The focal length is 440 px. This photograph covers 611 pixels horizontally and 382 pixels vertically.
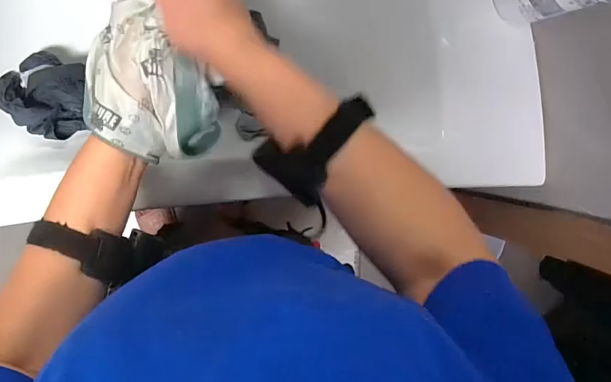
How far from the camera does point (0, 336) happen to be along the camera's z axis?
0.235m

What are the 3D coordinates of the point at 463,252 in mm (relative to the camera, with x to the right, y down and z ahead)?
(115, 38, 297)

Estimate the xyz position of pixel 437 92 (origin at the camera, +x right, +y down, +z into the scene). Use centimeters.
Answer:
(18.4, -13.6, 56.6)

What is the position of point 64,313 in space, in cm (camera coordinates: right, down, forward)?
(-16.6, 8.4, 26.1)

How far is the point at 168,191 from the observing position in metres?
0.449

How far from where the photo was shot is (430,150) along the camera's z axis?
1.852 feet

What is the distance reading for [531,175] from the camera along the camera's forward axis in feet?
2.034

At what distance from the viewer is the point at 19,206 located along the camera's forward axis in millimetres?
426

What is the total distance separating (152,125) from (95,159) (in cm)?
5.2

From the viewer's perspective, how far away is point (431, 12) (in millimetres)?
558

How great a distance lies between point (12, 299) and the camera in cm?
25.0

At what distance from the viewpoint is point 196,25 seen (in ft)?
0.983

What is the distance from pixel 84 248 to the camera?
291mm
